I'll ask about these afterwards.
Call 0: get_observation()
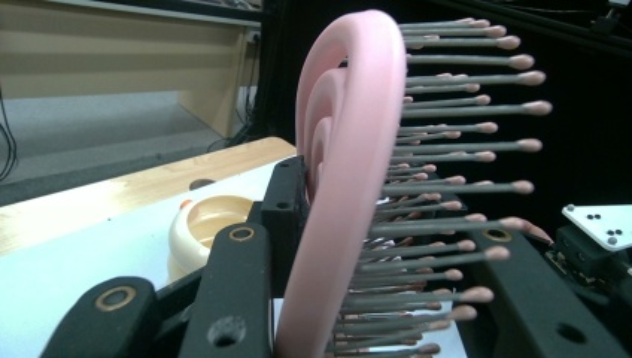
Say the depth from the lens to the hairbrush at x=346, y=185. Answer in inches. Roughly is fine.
2
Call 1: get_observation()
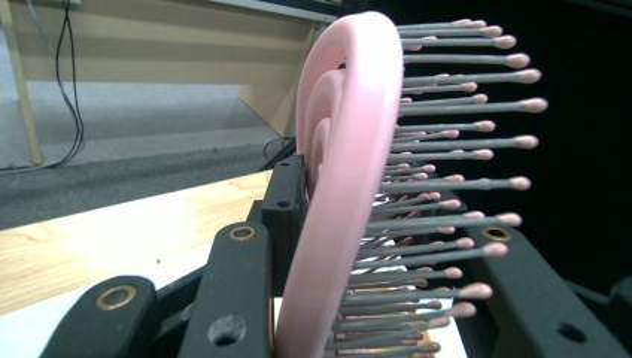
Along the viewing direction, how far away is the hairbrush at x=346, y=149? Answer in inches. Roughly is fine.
2
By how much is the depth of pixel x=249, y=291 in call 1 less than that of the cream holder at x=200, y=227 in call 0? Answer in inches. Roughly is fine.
10
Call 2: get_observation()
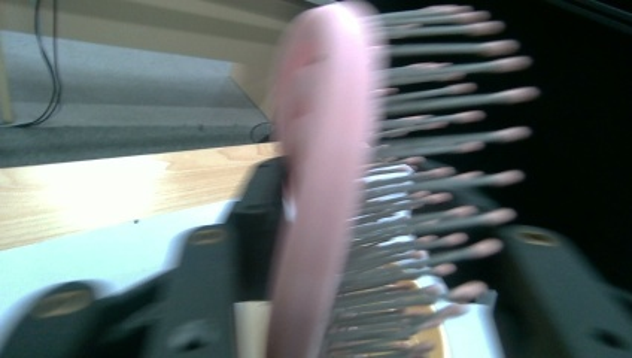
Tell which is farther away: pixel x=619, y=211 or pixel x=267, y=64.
pixel x=267, y=64
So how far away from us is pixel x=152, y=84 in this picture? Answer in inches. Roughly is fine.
67
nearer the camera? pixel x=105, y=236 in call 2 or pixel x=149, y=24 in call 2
pixel x=105, y=236 in call 2
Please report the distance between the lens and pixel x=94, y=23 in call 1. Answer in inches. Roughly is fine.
43
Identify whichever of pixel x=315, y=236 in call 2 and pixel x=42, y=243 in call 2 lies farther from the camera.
pixel x=42, y=243 in call 2
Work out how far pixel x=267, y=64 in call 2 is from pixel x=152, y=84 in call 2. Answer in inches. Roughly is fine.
25
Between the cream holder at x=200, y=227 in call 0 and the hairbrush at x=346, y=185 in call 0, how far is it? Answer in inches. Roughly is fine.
12
